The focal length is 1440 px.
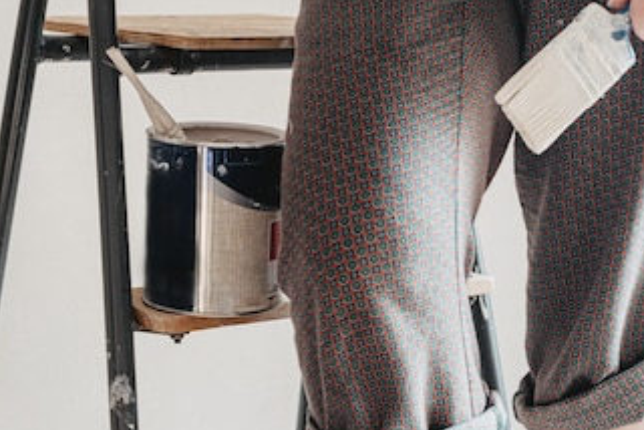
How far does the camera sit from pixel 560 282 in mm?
936

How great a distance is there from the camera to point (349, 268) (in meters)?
0.86

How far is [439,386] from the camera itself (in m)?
0.89

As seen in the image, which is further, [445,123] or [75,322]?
[75,322]

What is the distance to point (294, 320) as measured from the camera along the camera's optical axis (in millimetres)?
908

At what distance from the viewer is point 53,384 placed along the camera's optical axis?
4.51 feet

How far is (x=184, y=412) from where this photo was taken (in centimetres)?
145

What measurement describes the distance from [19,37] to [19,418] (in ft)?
1.42

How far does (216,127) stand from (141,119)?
353mm

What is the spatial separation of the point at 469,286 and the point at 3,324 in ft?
1.65

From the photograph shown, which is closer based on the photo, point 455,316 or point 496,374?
point 455,316

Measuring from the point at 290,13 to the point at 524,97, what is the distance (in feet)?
2.14

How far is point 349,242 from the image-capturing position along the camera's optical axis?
0.86m

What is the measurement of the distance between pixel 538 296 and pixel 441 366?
10cm

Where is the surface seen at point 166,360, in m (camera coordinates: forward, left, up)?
(1.44, 0.16, -0.15)

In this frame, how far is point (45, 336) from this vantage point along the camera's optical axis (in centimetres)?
137

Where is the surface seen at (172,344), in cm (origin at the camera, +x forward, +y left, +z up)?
(143, 15, -13)

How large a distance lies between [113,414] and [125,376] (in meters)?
0.03

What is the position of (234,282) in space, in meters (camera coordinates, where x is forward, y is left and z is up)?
(0.98, 0.06, -0.05)

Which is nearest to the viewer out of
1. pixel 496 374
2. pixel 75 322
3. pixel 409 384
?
pixel 409 384

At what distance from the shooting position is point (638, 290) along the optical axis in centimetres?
93

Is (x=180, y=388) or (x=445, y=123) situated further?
(x=180, y=388)

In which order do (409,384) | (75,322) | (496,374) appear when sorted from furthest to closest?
(75,322) > (496,374) > (409,384)
